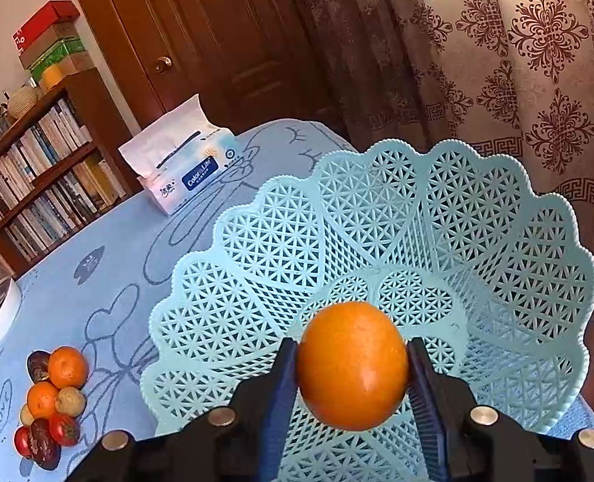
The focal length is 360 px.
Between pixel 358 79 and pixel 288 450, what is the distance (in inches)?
38.45

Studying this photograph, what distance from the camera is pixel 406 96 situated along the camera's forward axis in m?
0.930

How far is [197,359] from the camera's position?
0.181 m

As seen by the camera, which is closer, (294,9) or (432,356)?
(432,356)

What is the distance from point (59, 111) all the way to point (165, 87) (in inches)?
17.06

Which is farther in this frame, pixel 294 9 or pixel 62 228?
pixel 62 228

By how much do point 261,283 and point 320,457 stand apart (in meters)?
0.117

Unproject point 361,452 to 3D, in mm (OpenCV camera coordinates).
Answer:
(26, 92, 136)

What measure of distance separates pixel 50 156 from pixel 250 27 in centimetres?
91.6

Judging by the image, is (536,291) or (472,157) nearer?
(536,291)

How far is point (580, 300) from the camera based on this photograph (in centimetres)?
10.7

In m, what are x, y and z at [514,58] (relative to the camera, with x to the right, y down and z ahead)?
(0.286, -0.258, 0.383)

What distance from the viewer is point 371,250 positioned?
0.758 feet

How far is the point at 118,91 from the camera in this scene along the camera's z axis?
1.245 m

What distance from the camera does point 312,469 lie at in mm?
131

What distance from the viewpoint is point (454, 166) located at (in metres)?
0.196

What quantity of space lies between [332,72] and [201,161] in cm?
78.0

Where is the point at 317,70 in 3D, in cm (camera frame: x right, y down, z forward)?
(6.0, -65.5, 128.3)

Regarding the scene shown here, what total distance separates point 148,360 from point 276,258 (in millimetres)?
129

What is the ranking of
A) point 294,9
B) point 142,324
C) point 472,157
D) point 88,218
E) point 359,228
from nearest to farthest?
point 472,157 < point 359,228 < point 142,324 < point 294,9 < point 88,218

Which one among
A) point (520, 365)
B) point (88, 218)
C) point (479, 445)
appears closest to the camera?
point (479, 445)

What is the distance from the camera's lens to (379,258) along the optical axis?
0.227 meters

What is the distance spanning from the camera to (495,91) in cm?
58.8
